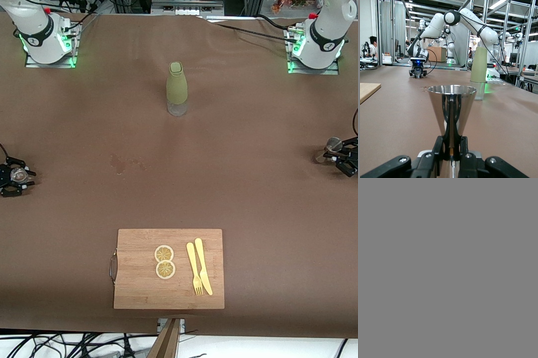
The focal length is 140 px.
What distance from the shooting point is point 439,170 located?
0.427 feet

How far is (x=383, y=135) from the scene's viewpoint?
336 mm

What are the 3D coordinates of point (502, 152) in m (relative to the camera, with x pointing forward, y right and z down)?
(0.294, 0.113, 0.135)

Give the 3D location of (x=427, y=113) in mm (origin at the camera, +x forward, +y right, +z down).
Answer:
(476, -70, 79)

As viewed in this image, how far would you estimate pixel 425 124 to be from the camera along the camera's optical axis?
40.1 cm

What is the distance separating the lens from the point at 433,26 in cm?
108.3

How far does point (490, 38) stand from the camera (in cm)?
98.4

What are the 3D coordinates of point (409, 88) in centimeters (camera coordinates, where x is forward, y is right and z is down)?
(77.7, -20.6, -0.3)

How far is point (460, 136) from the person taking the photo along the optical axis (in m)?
0.129

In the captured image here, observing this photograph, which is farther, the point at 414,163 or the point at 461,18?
the point at 461,18

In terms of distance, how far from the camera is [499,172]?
0.307ft

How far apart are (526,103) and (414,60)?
81.5cm

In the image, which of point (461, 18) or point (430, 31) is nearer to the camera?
point (461, 18)

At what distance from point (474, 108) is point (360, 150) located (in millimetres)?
372

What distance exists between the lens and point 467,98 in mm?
115

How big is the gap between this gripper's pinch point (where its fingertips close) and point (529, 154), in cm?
22.5

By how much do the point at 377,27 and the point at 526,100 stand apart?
64.38 inches

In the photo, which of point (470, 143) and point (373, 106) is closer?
point (470, 143)

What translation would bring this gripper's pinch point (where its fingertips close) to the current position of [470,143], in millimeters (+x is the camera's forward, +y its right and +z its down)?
(159, 44, 60)

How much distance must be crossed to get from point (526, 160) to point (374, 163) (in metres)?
0.284

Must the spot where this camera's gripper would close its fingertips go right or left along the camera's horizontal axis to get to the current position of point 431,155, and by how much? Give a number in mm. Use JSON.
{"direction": "left", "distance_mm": 18}

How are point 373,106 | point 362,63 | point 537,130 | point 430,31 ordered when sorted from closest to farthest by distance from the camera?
point 537,130, point 373,106, point 430,31, point 362,63

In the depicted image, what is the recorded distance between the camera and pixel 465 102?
11.4 cm

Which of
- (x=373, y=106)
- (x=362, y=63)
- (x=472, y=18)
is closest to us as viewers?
(x=373, y=106)

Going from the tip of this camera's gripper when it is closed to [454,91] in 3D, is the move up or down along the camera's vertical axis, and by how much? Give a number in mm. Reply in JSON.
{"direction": "up", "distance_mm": 61}

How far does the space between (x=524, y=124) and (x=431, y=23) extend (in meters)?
0.958

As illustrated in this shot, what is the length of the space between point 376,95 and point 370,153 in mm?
385
